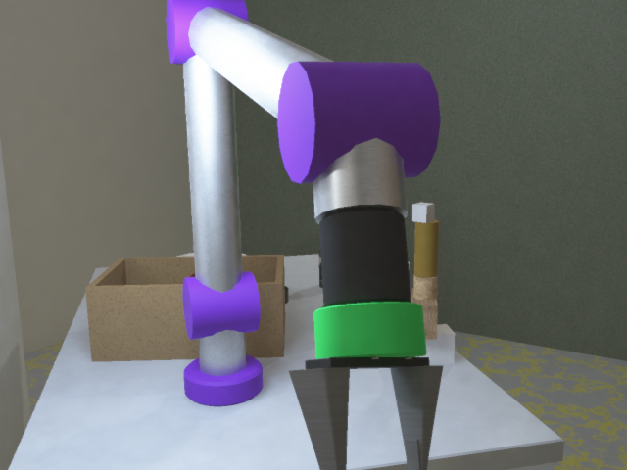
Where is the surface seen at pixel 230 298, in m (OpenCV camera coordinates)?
(-0.108, 0.082, 0.819)

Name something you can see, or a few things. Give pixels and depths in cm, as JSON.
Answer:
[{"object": "block", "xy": [423, 212], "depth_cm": 91.4}, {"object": "cylinder", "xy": [426, 249], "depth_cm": 92.0}]

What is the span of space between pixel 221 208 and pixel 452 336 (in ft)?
1.319

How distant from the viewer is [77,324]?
1155 millimetres

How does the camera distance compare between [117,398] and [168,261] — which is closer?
[117,398]

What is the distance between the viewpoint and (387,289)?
390 mm

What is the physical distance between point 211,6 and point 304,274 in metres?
0.816

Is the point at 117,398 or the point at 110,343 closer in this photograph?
the point at 117,398

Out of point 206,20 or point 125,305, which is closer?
point 206,20

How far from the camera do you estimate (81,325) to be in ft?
3.771

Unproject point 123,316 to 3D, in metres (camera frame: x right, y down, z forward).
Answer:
(-0.292, 0.126, 0.969)

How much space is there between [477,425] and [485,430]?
1.4 centimetres

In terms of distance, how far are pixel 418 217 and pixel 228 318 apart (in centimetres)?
31.3

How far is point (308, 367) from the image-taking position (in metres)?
0.376

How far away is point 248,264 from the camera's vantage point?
1.153 m

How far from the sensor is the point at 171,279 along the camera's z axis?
1.154 metres

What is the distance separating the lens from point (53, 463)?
70.0cm

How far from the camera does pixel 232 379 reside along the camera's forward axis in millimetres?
829
